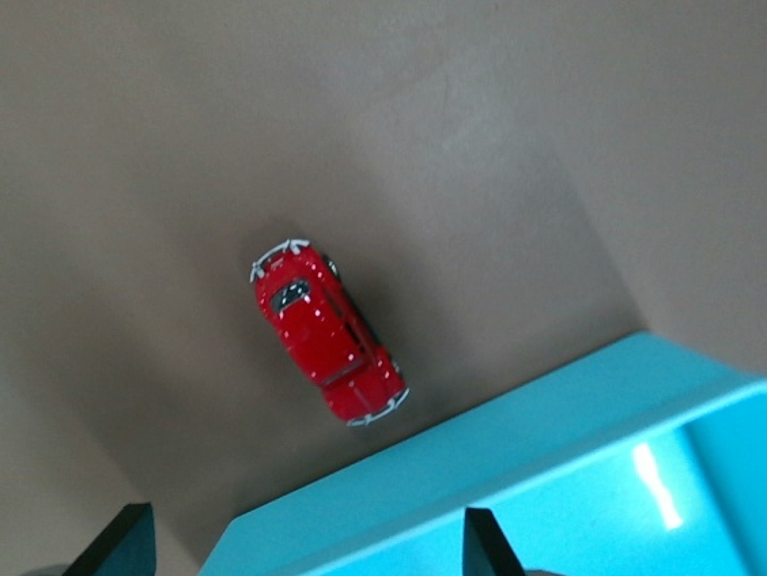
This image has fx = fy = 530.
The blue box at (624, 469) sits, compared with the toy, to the right in the photo.
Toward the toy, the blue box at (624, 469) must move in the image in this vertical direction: up.
